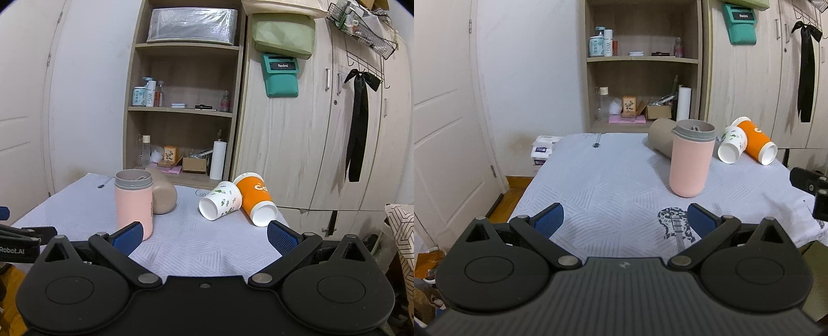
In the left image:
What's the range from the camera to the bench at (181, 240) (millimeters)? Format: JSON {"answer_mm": 326}
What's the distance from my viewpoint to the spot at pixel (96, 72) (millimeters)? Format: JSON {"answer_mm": 1002}
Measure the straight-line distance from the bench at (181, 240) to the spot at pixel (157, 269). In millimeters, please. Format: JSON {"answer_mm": 82}
